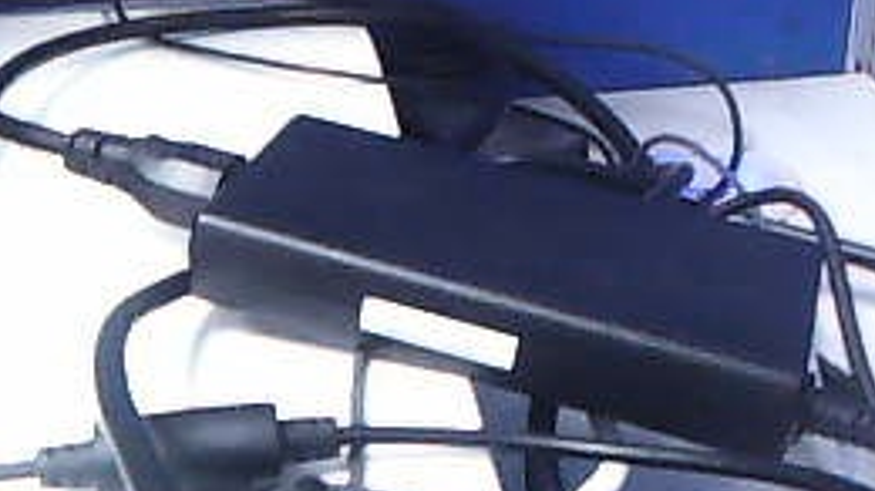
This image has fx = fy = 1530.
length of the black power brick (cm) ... 12.8
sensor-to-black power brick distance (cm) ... 31.1
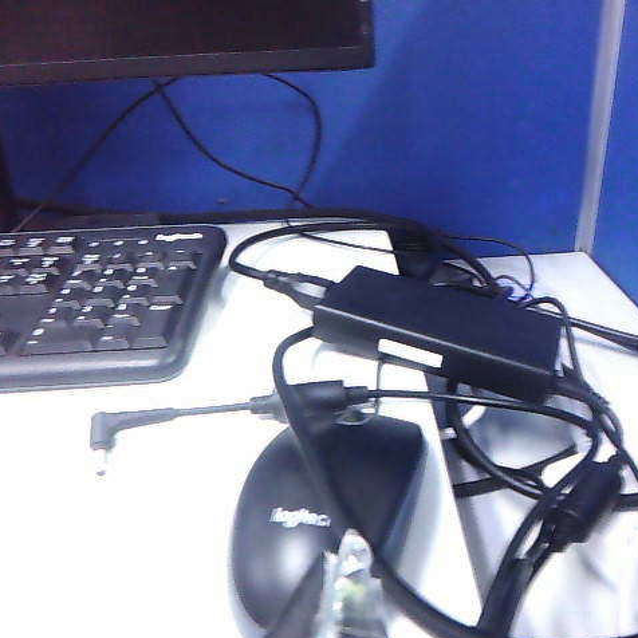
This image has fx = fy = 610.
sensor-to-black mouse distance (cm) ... 21.7
